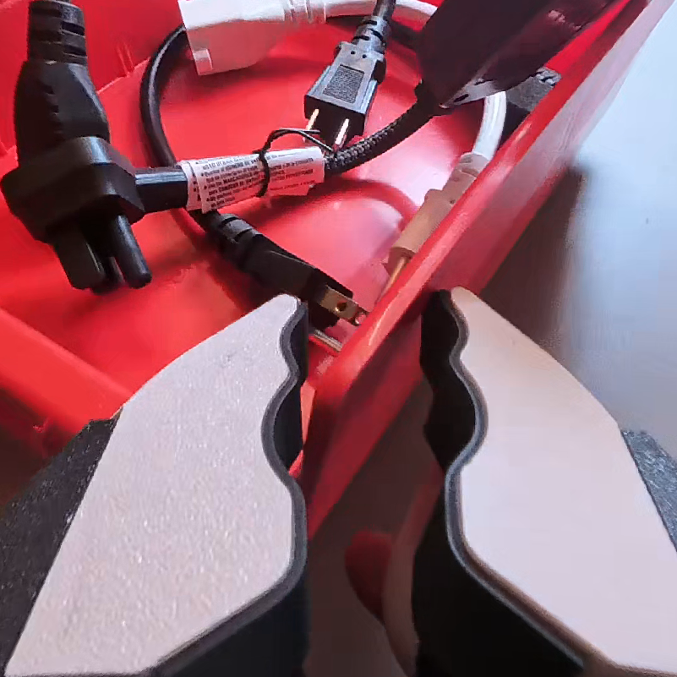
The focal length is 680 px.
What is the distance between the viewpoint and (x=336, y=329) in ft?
0.743

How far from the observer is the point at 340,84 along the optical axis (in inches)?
10.31

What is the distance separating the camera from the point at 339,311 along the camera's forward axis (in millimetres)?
208

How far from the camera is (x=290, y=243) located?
25.3 centimetres
